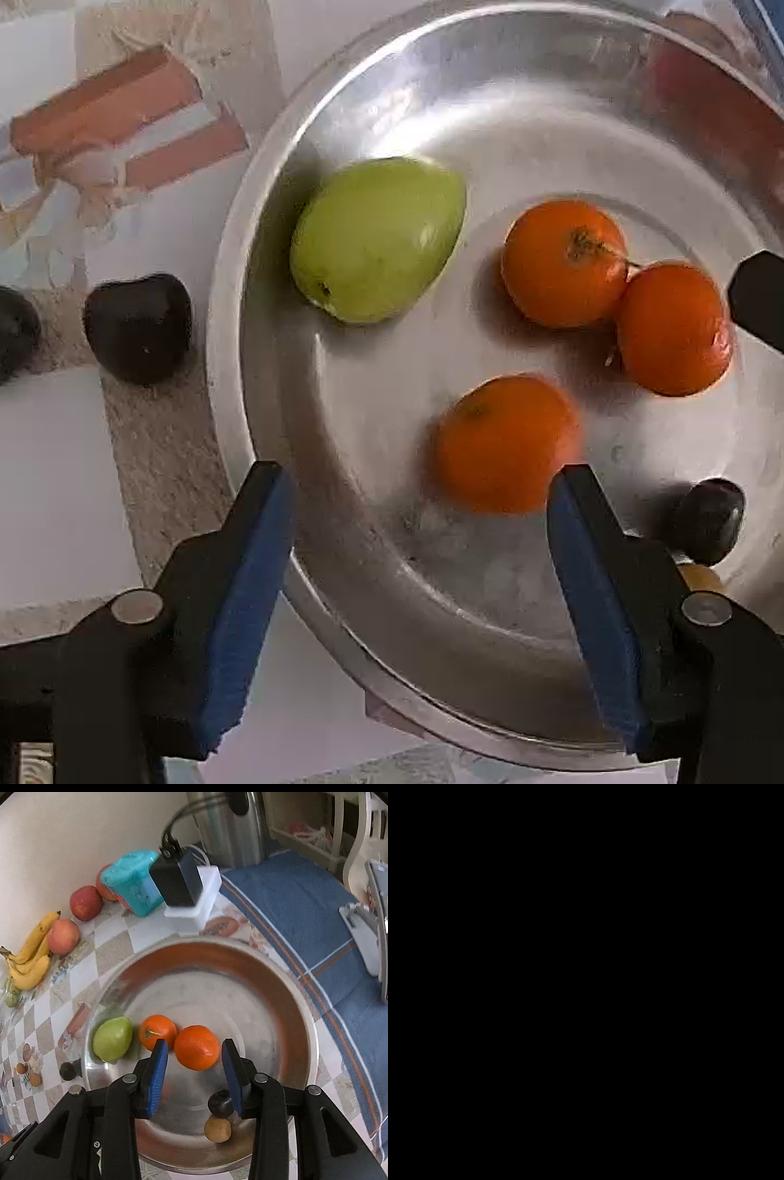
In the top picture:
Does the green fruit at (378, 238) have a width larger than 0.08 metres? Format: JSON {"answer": false}
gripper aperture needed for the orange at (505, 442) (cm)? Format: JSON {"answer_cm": 4.0}
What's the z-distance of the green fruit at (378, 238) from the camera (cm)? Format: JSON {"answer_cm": 16.5}
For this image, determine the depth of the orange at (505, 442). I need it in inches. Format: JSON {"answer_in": 6.5}
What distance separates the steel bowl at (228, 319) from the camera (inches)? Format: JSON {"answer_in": 5.9}
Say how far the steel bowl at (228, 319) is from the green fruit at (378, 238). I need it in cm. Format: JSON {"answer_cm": 4.1}
